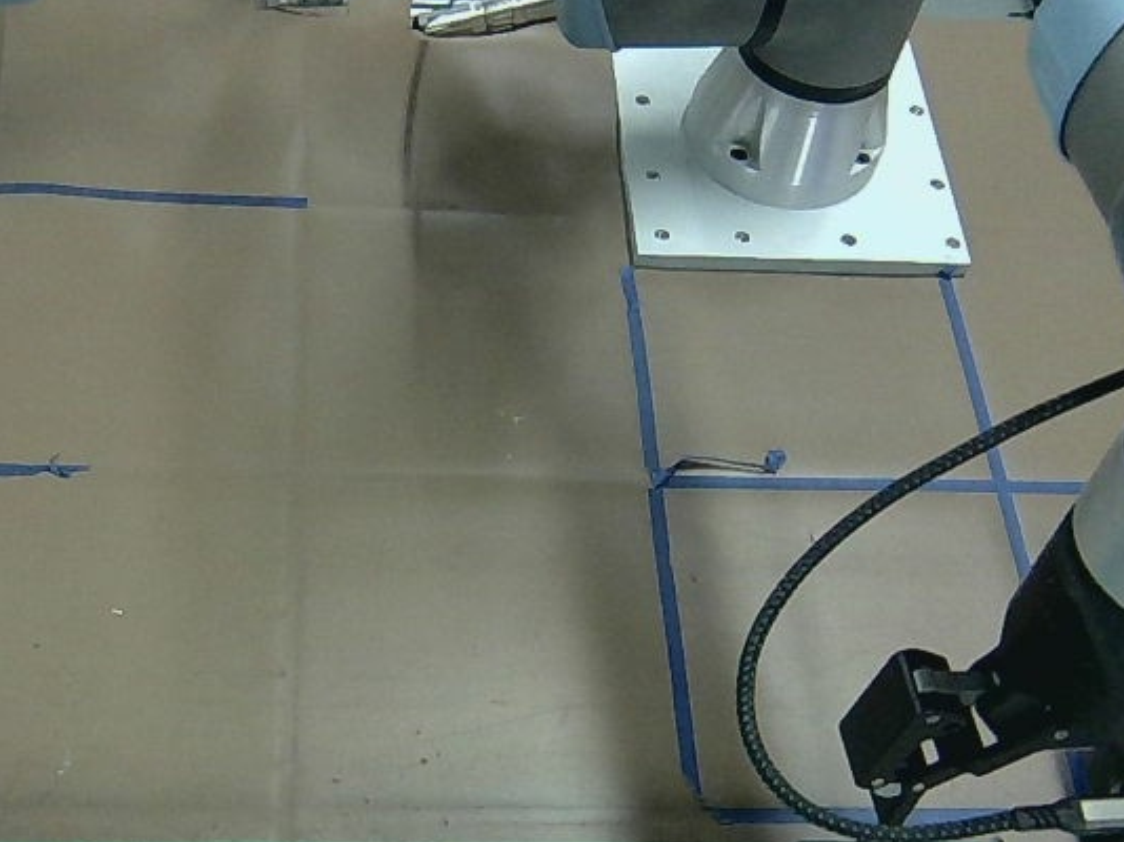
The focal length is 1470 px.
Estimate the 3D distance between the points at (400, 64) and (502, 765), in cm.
59.1
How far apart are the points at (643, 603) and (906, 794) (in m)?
0.378
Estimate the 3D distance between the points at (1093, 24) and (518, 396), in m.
0.596
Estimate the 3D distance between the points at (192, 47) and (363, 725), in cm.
60.6
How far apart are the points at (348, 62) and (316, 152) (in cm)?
9.5
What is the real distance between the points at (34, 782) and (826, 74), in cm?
70.4
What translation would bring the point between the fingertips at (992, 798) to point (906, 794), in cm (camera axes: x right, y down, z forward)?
-4.8, -0.7, -3.6
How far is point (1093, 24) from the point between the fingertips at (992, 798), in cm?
30.7
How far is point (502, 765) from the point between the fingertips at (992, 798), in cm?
32.8
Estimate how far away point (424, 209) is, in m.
1.099
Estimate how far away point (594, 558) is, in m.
0.951
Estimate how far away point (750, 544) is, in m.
0.960
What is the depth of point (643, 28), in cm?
96.1
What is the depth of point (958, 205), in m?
1.116
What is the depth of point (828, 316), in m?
1.057
